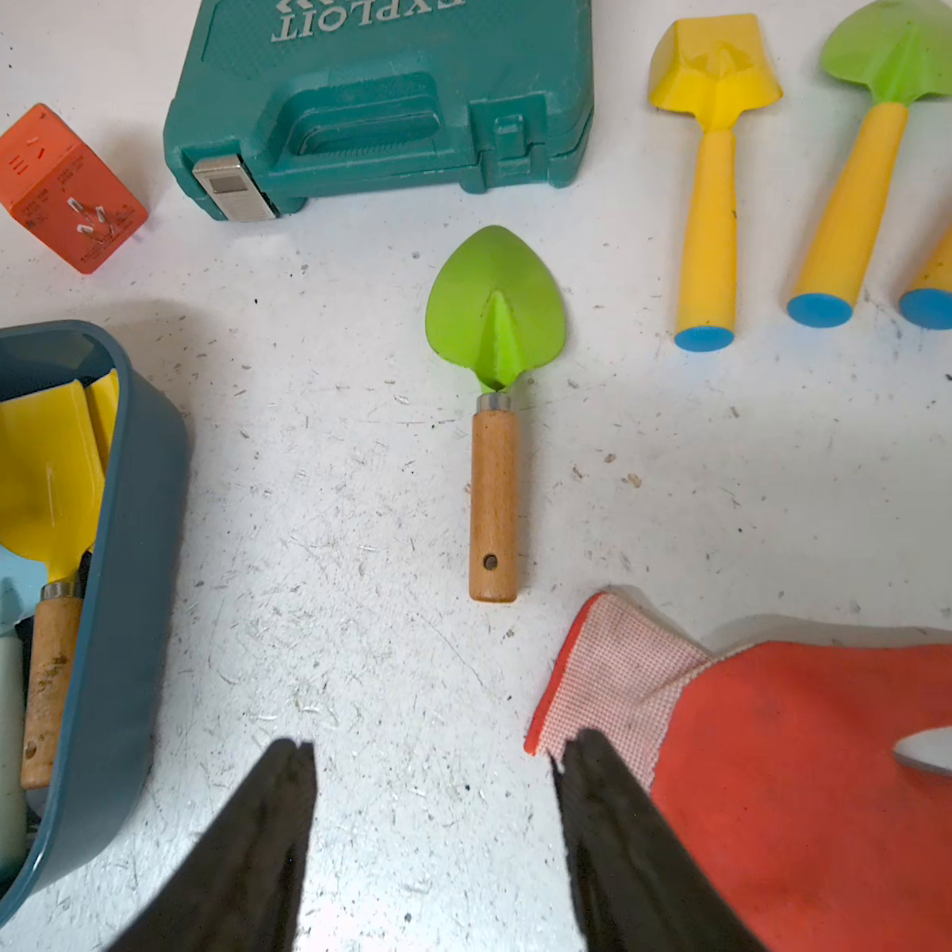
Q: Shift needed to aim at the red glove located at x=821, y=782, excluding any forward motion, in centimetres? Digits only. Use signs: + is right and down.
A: [+13.9, +9.0]
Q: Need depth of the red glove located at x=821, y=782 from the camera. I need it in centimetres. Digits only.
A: 18.9
